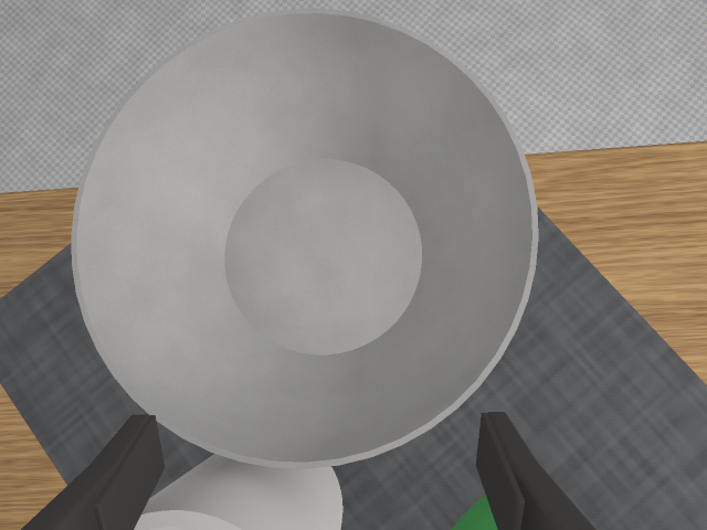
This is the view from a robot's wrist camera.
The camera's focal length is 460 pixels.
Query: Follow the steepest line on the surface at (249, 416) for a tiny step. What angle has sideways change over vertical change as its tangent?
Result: 22°.
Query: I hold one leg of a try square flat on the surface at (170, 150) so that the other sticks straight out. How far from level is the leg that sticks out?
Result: 23°.
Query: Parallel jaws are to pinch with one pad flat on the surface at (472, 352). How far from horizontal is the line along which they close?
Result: 17°.
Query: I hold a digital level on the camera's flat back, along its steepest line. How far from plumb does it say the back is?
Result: 81°.
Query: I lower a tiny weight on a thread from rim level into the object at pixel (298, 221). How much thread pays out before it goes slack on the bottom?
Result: 2.8 in.
